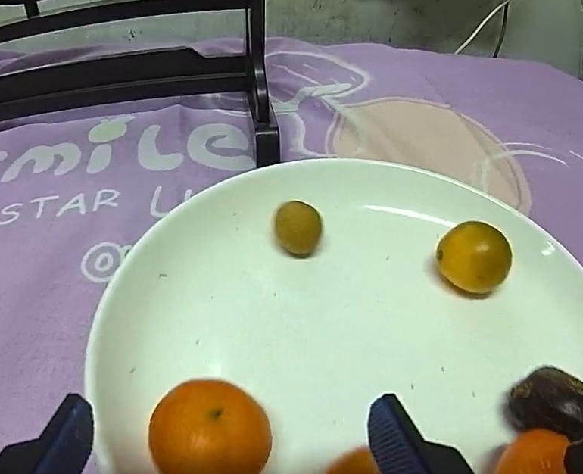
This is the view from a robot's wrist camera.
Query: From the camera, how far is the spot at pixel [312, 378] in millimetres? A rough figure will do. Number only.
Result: 201
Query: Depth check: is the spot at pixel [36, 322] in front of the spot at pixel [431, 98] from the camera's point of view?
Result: yes
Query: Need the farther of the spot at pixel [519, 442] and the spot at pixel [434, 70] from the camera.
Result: spot at pixel [434, 70]
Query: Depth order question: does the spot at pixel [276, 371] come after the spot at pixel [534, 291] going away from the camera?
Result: no
